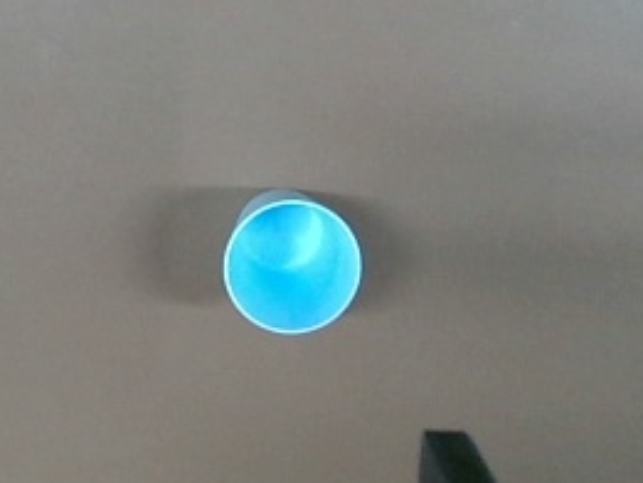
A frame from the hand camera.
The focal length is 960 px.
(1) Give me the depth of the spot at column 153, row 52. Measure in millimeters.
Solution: 585 mm.
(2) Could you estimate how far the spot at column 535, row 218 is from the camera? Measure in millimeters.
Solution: 641 mm.
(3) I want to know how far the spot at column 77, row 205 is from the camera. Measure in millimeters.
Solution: 605 mm.
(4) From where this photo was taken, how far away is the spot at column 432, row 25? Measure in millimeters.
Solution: 601 mm.
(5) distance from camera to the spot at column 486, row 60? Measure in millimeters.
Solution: 611 mm.
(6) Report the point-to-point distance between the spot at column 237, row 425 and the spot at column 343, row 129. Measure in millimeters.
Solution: 210 mm.
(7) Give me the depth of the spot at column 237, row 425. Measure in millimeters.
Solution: 655 mm.
